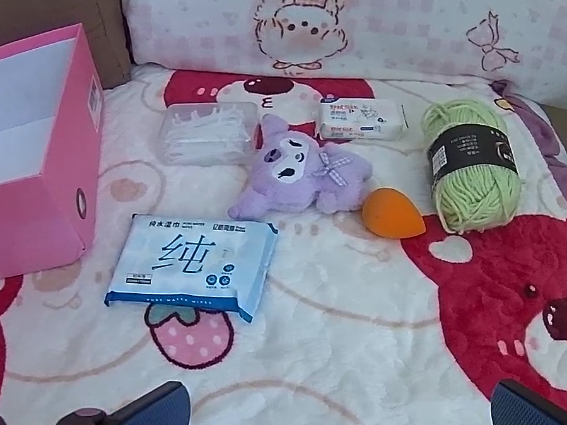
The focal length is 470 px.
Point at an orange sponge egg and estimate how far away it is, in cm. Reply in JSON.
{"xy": [391, 215], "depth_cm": 37.6}
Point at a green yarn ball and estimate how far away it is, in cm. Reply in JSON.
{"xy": [475, 173], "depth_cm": 35.5}
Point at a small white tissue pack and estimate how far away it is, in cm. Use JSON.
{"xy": [360, 120], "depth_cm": 43.6}
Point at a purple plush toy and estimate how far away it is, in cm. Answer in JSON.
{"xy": [303, 174], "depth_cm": 37.7}
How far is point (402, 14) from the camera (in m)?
0.44
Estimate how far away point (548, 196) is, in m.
0.43
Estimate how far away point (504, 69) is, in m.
0.49
